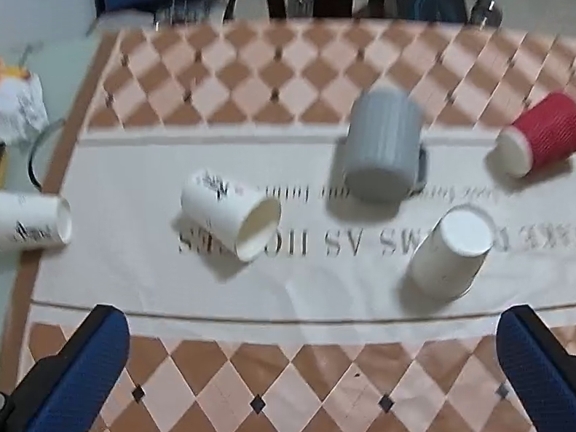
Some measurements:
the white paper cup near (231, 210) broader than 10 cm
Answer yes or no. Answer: No.
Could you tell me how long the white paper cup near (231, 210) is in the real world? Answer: Around 11.5 cm.
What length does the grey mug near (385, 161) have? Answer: Around 13.4 cm.
